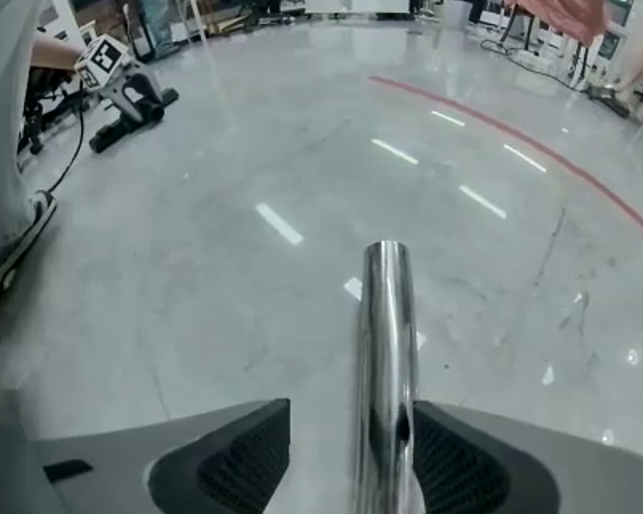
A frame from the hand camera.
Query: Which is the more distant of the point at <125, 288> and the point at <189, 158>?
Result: point at <189, 158>
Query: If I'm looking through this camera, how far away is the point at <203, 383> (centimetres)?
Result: 14.5
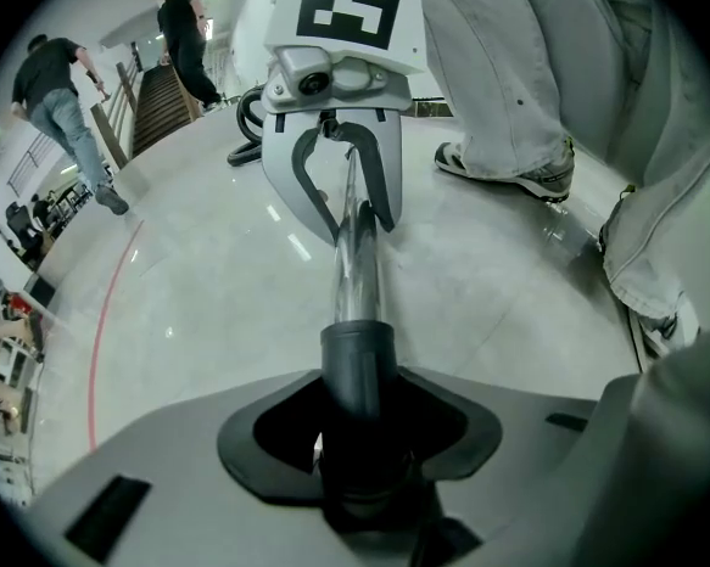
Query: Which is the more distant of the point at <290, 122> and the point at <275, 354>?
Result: point at <275, 354>
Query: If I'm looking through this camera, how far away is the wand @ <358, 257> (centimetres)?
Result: 12.4
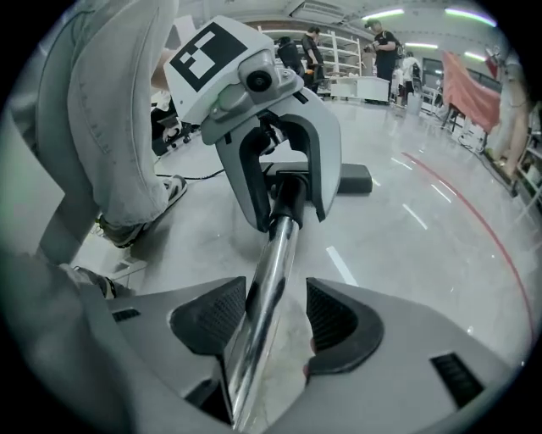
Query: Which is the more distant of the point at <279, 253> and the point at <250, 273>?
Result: point at <250, 273>
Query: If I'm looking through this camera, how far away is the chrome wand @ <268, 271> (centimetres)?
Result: 9.7
